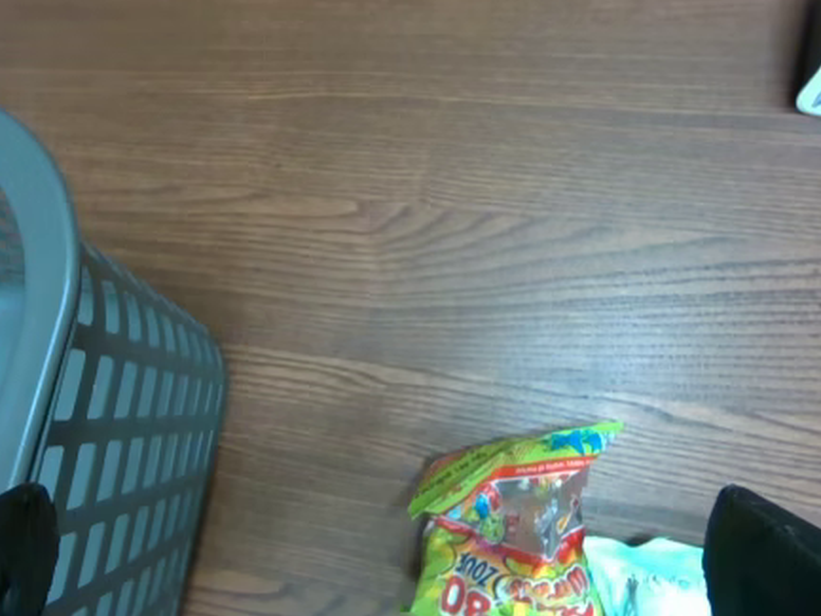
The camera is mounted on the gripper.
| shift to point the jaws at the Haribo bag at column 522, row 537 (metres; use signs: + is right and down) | 0.093, 0.225 |
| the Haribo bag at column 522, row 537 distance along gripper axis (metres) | 0.206 |
